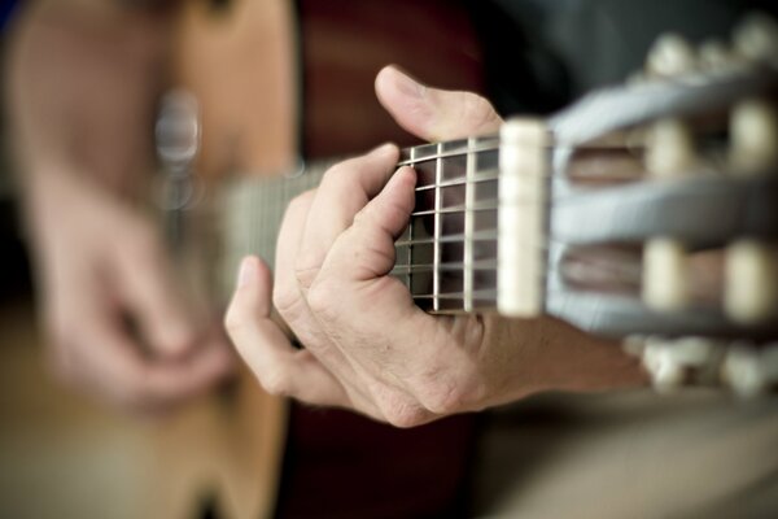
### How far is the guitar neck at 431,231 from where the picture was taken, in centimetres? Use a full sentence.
The distance from the camera to the guitar neck at 431,231 is 42.3 centimetres.

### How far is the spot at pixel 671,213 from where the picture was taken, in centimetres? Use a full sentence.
The distance from the camera to the spot at pixel 671,213 is 33.5 centimetres.

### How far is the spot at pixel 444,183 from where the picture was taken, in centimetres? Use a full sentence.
The distance from the camera to the spot at pixel 444,183 is 41.2 centimetres.

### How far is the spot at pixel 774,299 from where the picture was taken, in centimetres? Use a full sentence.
The distance from the camera to the spot at pixel 774,299 is 32.0 centimetres.

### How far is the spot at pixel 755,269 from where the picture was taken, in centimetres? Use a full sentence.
The distance from the camera to the spot at pixel 755,269 is 32.0 centimetres.

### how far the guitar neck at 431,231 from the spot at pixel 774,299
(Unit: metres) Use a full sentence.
Between the guitar neck at 431,231 and the spot at pixel 774,299, the distance is 0.134 metres.

